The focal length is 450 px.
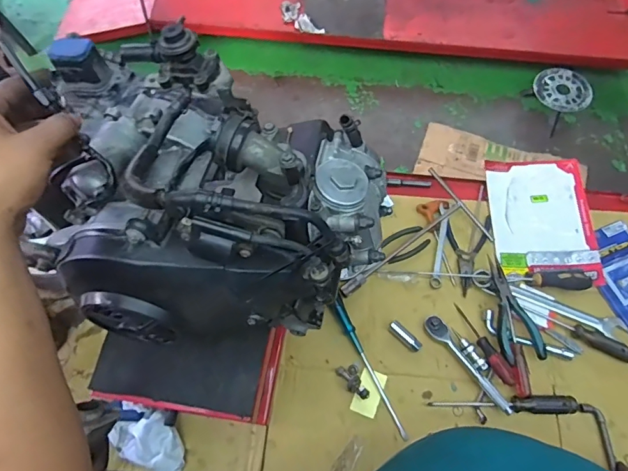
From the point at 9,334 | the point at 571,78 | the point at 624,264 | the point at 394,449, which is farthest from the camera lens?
the point at 571,78

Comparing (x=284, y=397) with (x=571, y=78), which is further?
(x=571, y=78)

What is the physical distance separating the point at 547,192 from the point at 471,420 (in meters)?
0.479

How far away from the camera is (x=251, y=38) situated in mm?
1899

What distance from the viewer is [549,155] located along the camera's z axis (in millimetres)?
1729

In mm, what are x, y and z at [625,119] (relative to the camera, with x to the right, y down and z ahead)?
(1283, -476, 1799)

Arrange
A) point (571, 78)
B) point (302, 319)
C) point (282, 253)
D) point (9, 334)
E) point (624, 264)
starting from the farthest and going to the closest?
point (571, 78)
point (624, 264)
point (302, 319)
point (282, 253)
point (9, 334)

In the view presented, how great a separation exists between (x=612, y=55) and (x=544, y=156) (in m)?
0.630

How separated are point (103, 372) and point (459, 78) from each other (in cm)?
175.4

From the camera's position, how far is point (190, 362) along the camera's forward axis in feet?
1.991

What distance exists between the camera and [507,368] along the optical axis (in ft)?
2.388

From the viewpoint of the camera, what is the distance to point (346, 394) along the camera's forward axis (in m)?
0.753

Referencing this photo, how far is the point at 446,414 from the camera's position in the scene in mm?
730

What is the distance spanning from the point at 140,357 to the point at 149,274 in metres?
0.249

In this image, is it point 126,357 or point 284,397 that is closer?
point 126,357

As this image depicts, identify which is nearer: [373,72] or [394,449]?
[394,449]

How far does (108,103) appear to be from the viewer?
597 mm

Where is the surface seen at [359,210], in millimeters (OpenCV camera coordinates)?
(45, -25, 438)

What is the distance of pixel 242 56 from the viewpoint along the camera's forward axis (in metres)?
1.952

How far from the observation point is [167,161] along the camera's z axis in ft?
1.744

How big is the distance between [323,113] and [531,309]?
132.1cm

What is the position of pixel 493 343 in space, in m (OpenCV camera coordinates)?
(0.311, 0.186, 0.761)

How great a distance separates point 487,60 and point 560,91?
0.996 ft
